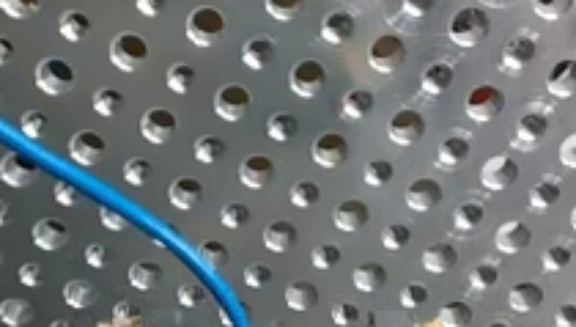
How far off is the perforated table @ (563,97) from whoever took this picture? A rough figure will do.
Answer:
0.21 meters from the camera.
In the actual world, the surface at (187,237) is how far from the perforated table @ (563,97)? A rough figure will do.
Answer:
Best guess: 0.10 meters.
What distance is the surface at (566,70) from the camera at? A rough figure will do.
Answer:
0.21 meters or so.
Let me check the distance from the surface at (245,171) to the surface at (566,70). A rough figure will do.
Answer:
That's roughly 0.08 meters.
Say the depth of the surface at (187,237). A rough figure will do.
Answer:
About 0.23 meters.
does the camera sit more than 0.14 meters from the surface at (552,147)
Answer:
yes
How far off is the surface at (119,240) from whoever took this picture? A rough figure will do.
Answer:
Depth: 0.23 meters.
